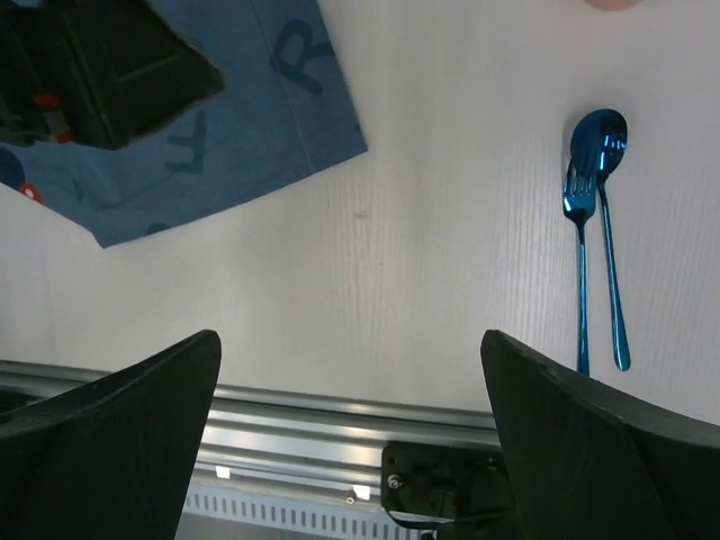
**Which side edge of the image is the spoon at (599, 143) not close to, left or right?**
Left

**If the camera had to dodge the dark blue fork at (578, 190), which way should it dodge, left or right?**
Left

